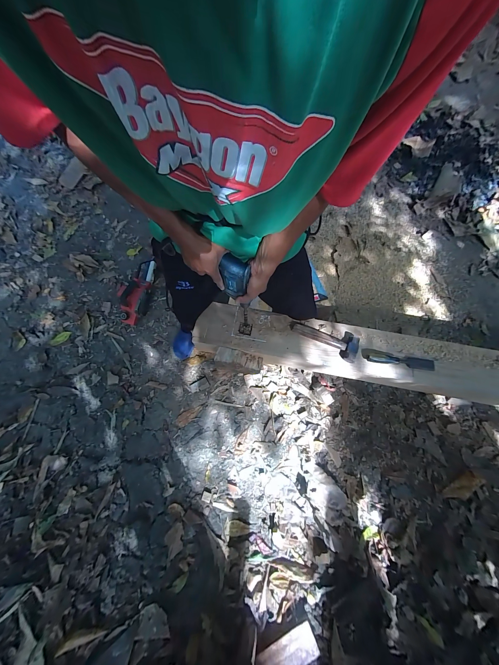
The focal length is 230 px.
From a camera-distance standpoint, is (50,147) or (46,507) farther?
(50,147)

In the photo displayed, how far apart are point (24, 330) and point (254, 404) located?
4.258 feet

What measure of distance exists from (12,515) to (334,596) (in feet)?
4.43

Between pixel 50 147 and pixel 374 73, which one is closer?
pixel 374 73

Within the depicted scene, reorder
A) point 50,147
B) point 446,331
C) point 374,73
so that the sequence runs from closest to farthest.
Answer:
point 374,73 < point 446,331 < point 50,147

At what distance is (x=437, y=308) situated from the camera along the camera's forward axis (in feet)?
4.14

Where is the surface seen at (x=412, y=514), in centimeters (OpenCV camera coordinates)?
(66.9, 74.7, 95.8)

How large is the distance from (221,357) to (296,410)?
0.53m

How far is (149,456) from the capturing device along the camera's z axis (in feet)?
3.50

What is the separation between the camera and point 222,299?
2.916 feet

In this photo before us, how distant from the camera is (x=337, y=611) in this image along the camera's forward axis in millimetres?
855

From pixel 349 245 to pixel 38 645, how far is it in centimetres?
215.9

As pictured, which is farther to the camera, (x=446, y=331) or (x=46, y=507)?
(x=446, y=331)

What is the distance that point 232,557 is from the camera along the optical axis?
0.91 metres

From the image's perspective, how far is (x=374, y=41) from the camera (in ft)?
0.47

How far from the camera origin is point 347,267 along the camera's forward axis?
136.6 centimetres

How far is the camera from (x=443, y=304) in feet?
4.17

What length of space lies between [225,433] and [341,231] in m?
1.33

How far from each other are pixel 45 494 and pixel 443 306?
2.14 meters

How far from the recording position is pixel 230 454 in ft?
3.49

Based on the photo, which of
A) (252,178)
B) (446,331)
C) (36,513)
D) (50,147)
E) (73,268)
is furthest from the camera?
(50,147)

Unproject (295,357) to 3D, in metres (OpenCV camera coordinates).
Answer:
(0.160, 0.088, 0.813)

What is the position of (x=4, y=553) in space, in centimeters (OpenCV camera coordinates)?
(-99.8, 90.1, 95.1)
